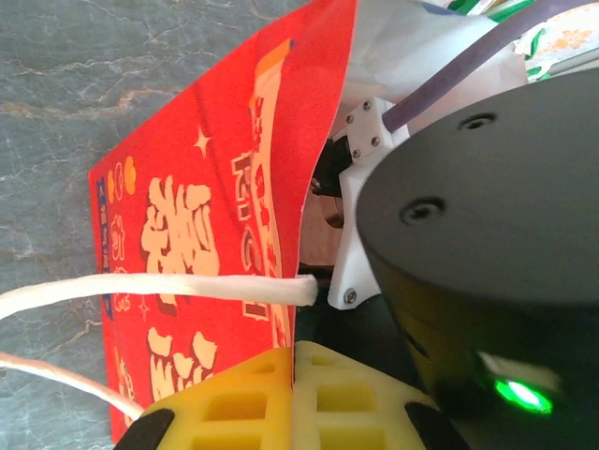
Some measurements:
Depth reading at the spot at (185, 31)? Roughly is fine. 35 cm.
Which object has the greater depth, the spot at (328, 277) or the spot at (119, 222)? The spot at (119, 222).
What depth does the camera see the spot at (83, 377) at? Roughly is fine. 27 cm.
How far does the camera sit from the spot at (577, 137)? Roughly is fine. 5 cm.
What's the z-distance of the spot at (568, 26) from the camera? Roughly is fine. 59 cm.
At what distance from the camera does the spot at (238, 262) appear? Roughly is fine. 12 cm.
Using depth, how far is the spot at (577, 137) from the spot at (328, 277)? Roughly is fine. 11 cm.
